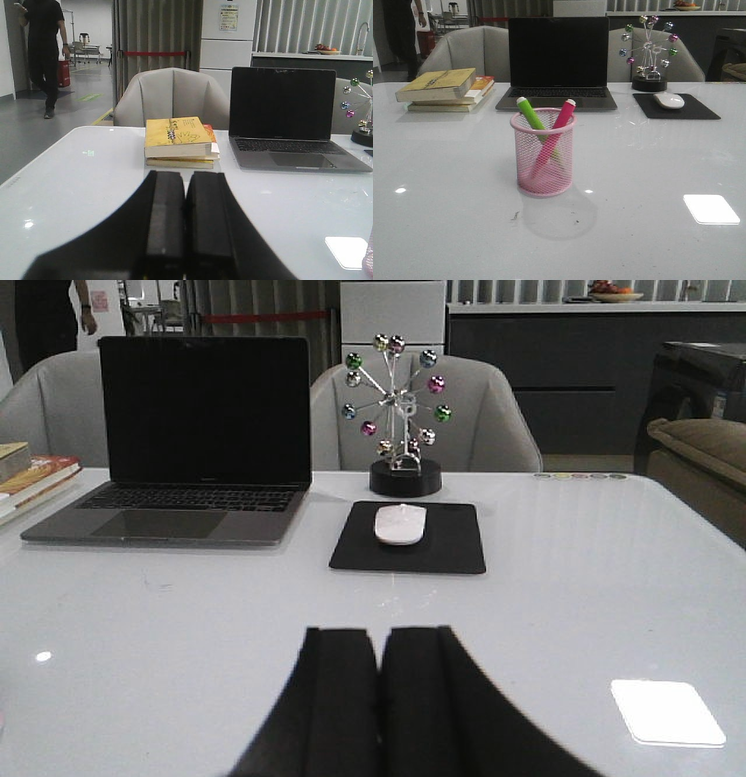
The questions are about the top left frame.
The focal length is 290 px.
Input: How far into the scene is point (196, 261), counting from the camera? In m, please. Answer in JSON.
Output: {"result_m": 0.069}
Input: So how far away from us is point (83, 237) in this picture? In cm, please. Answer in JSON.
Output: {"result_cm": 6.9}
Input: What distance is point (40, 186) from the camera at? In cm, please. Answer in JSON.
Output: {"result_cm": 55.4}
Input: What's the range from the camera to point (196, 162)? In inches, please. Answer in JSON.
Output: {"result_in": 25.4}
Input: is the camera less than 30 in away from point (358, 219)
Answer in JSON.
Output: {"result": true}
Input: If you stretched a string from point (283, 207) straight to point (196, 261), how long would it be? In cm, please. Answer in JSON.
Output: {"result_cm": 48.2}
